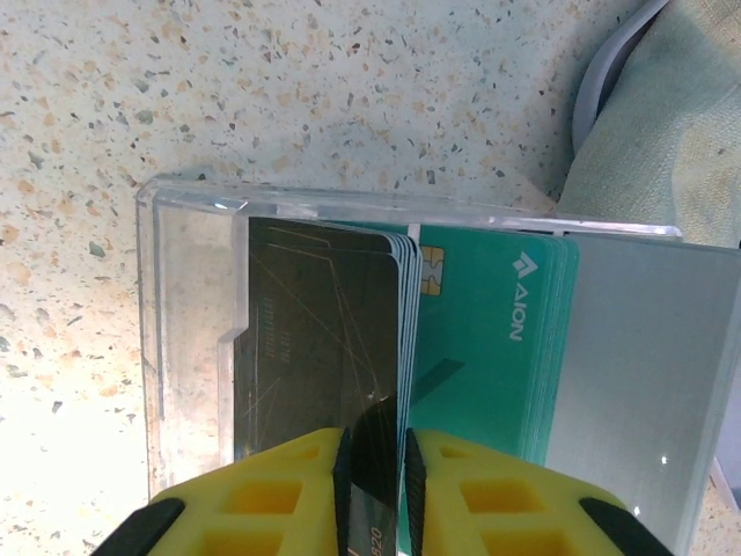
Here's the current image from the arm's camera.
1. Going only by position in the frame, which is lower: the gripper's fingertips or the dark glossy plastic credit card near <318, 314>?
The gripper's fingertips are lower in the frame.
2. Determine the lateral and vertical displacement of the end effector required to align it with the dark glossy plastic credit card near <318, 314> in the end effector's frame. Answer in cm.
It's 1.2 centimeters to the left and 2.7 centimeters up.
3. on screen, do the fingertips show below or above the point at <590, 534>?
The fingertips appear above the point at <590, 534> in the picture.
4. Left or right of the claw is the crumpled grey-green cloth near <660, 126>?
Right, no doubt.
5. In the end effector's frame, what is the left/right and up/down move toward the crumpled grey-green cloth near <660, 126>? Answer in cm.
To line the gripper up with the crumpled grey-green cloth near <660, 126> in its own frame, it should move 8.4 centimeters to the right and 5.5 centimeters up.
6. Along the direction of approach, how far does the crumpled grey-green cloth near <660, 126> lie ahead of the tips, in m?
0.072 meters along the approach axis.
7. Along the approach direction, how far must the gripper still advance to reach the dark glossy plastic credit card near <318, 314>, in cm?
I'd say 0.9 centimeters.
